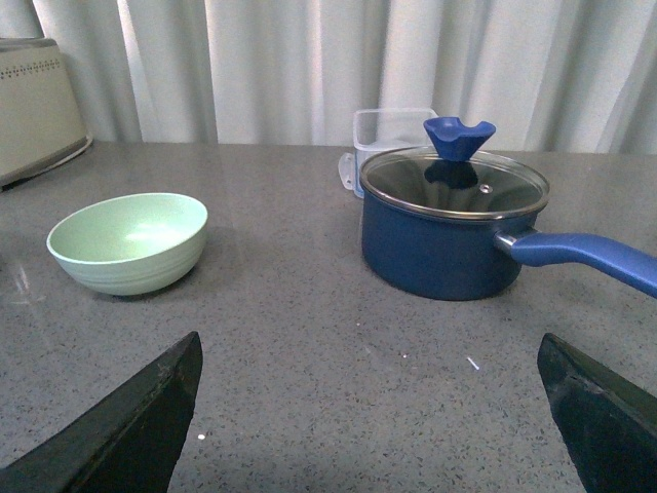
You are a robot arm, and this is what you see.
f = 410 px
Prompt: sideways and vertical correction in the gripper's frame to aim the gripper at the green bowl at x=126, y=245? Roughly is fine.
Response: left by 22 centimeters, down by 14 centimeters

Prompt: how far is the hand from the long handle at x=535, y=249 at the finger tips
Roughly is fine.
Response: 24 centimeters

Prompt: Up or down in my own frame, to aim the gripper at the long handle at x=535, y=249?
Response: down

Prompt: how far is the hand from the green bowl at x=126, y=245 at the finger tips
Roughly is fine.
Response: 39 centimeters

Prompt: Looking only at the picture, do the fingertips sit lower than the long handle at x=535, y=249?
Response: yes

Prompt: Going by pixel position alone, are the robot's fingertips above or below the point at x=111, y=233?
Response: below

